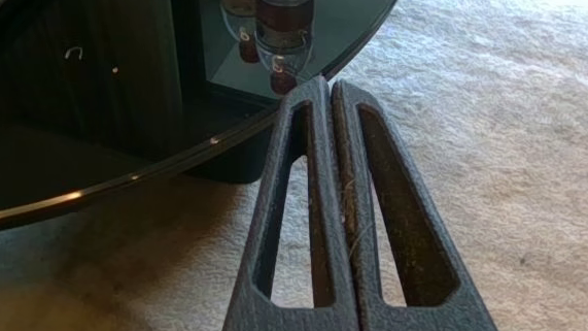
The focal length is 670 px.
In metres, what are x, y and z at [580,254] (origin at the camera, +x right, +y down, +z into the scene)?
(0.405, 0.125, 0.951)

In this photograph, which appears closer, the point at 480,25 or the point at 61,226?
the point at 61,226

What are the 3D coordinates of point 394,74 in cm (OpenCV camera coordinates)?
(17.7, -16.0, 116.1)

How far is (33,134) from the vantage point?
18.66 inches

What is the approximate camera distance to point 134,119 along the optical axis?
48.6cm

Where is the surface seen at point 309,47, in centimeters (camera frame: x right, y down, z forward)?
(1.3, -9.8, 55.0)

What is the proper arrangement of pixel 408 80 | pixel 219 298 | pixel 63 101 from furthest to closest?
pixel 408 80 > pixel 219 298 > pixel 63 101

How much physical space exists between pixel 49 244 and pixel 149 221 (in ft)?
0.459

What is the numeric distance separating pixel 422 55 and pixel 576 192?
35.5 centimetres

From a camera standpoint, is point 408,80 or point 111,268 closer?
point 111,268

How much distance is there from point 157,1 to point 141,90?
114 millimetres

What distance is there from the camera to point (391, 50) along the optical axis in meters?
1.198

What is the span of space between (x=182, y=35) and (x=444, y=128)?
63.7 centimetres

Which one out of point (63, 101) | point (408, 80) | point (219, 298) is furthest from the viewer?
point (408, 80)

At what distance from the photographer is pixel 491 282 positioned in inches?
36.17

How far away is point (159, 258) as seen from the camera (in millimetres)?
913

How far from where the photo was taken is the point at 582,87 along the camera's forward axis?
45.64 inches

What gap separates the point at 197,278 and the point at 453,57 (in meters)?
0.618

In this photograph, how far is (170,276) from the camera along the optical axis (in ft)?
2.942

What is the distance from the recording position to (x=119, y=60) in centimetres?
52.8

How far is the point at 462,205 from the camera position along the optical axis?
992 millimetres

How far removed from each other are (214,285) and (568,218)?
52.7 cm

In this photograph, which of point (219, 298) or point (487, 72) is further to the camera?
point (487, 72)
